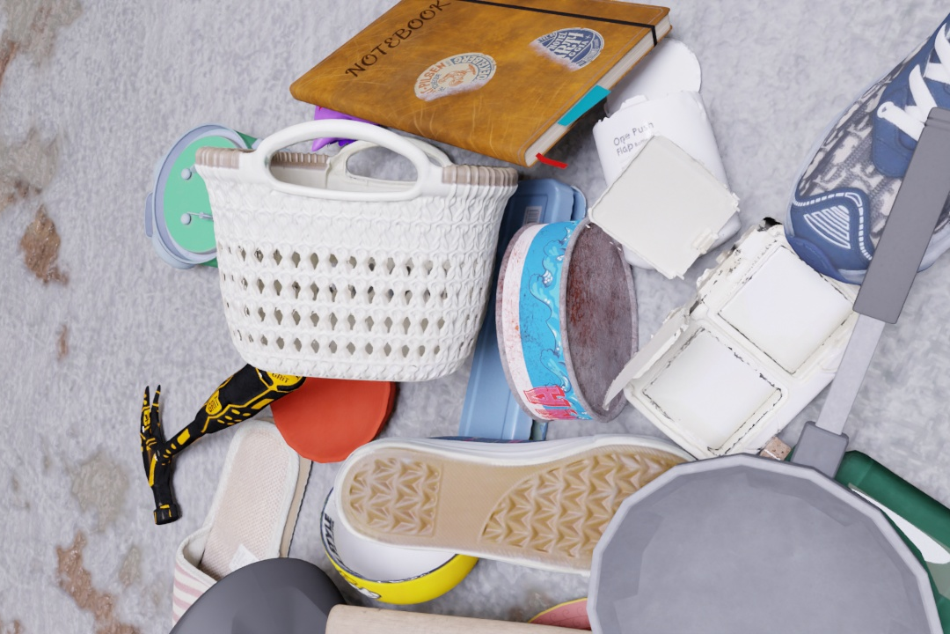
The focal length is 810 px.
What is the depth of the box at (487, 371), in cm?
59.7
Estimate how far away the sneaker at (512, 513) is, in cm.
52.2
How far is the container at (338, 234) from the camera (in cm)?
52.8
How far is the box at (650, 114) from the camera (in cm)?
53.7
